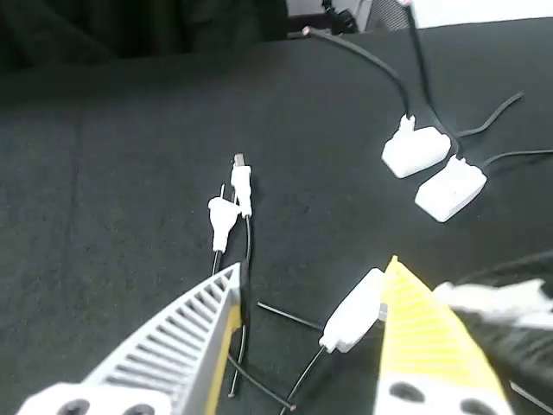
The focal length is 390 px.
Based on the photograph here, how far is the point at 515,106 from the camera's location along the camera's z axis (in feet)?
1.177

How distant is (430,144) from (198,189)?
188mm

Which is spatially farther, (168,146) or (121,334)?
(168,146)

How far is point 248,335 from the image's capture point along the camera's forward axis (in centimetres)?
24.3

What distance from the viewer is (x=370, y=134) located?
1.108ft

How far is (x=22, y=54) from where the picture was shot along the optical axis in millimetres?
378

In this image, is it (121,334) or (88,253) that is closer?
(121,334)

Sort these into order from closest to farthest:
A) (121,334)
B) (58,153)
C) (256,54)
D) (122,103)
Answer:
(121,334) → (58,153) → (122,103) → (256,54)

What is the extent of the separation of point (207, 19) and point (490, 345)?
409mm

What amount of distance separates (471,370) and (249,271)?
19.7 centimetres

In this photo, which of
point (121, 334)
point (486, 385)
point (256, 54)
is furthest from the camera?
point (256, 54)

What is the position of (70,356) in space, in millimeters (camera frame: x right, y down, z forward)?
(-117, 91, 235)

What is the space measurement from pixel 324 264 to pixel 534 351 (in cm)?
16.1

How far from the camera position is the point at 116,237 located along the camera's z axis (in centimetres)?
27.9

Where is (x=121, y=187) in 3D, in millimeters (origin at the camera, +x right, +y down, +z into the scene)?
(-112, -13, 303)

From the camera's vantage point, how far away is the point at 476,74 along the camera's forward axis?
38.2 centimetres

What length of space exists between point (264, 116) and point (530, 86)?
25.7cm

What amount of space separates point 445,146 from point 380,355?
17.7 cm

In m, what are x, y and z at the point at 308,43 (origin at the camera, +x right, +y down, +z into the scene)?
(0.043, -0.164, 0.404)

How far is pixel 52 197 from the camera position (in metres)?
0.296

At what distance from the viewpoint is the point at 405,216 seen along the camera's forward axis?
11.55 inches

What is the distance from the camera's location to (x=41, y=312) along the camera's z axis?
249 mm

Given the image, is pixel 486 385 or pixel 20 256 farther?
pixel 20 256
